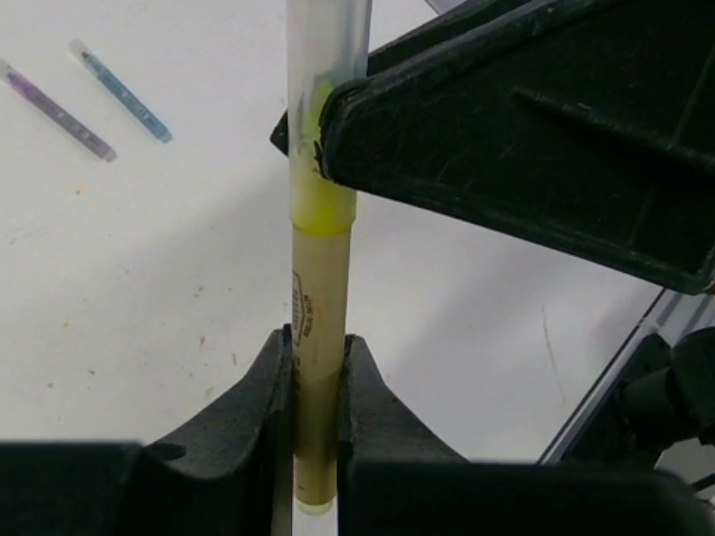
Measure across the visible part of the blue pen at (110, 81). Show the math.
True size ≈ 12.5 cm
Endpoints: (71, 42), (169, 140)
Size in pixels = √((169 - 71)² + (140 - 42)²) = 139 px
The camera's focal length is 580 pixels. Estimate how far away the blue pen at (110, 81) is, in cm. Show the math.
Depth = focal length · true size / size in pixels = 580 · 12.5 / 139 = 52.2 cm
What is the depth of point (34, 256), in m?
0.411
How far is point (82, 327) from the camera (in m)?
0.401
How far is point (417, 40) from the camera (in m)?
0.106
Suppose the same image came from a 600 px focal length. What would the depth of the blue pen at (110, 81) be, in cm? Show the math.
Depth = focal length · true size / size in pixels = 600 · 12.5 / 139 = 54.0 cm
